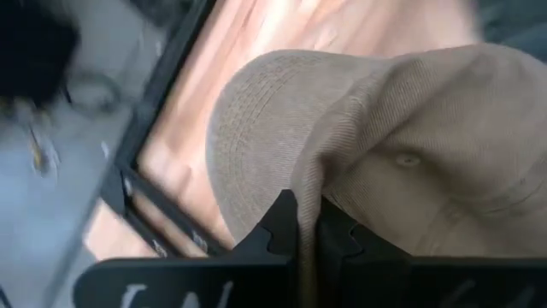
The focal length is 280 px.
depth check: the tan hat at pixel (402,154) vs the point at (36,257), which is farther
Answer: point at (36,257)
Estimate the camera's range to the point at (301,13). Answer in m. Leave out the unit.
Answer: 0.351
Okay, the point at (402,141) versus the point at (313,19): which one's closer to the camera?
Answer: point at (402,141)
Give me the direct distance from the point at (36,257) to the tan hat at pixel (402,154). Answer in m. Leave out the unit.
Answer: 2.302
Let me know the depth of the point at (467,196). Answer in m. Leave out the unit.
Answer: 0.150
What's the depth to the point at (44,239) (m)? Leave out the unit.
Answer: 1.685
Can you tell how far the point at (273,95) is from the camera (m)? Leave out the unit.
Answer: 0.137
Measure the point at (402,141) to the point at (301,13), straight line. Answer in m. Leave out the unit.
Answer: 0.282
